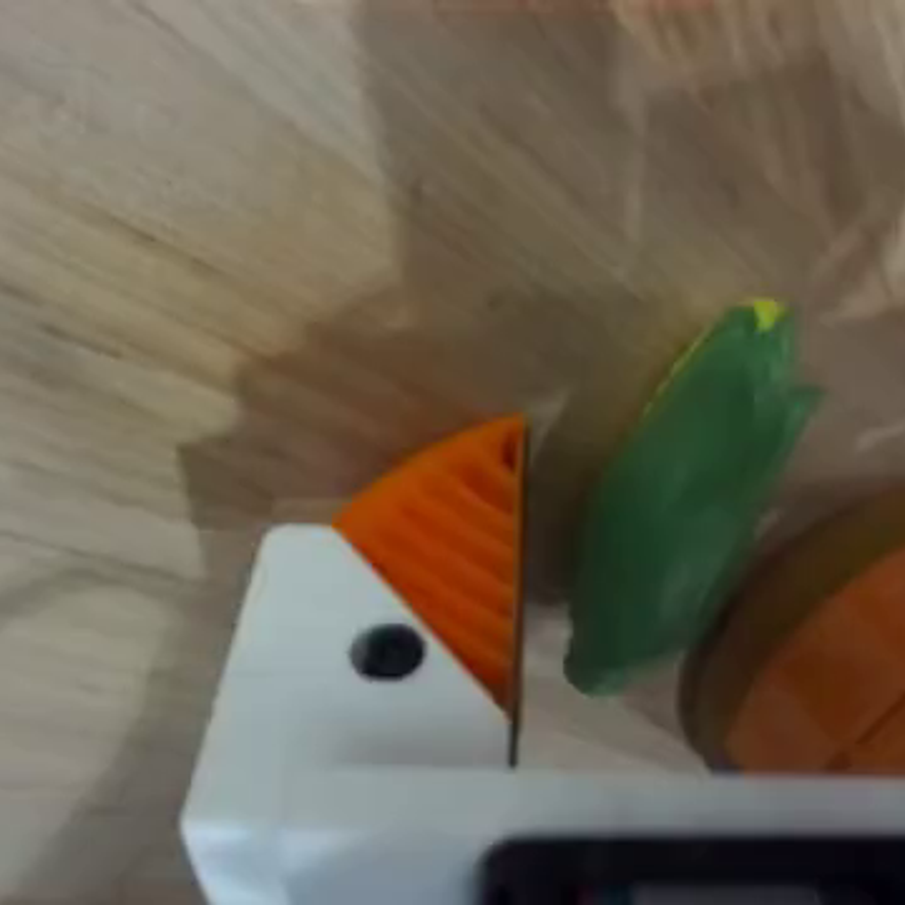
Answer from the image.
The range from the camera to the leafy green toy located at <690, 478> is 199 mm.
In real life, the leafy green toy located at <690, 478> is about 100 mm long.
